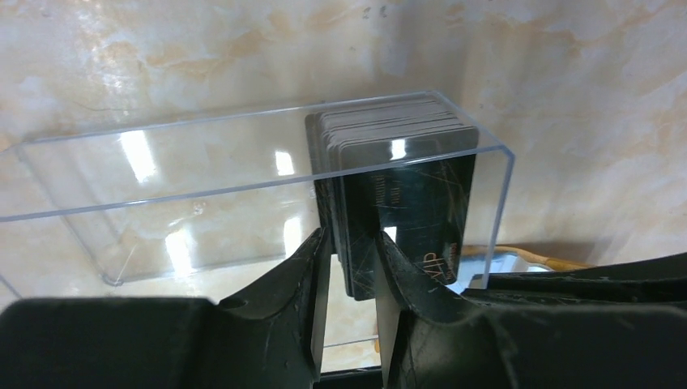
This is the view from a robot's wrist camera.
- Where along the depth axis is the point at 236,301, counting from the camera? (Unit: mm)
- 74 millimetres
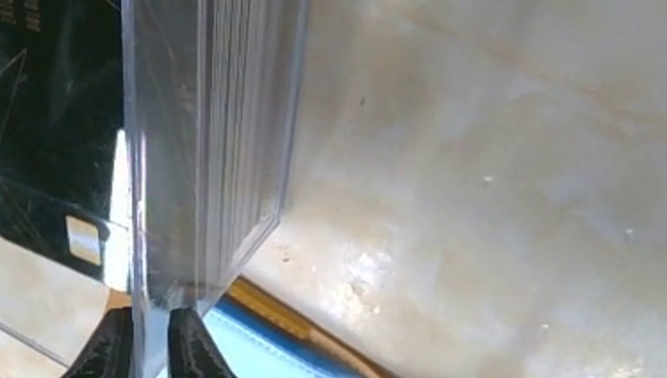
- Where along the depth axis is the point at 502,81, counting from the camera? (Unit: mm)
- 151 millimetres
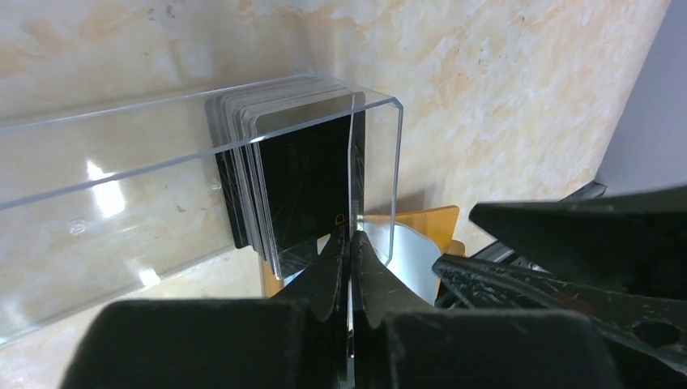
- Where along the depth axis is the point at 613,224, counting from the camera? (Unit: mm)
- 132 millimetres
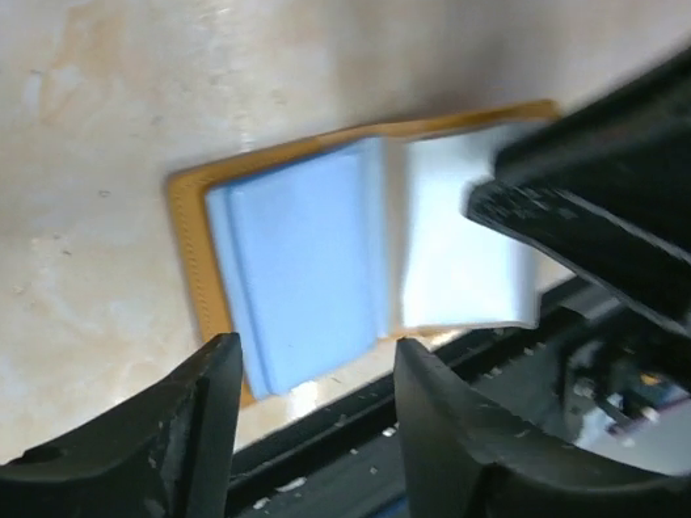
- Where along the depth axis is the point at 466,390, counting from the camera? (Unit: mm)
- 107 millimetres
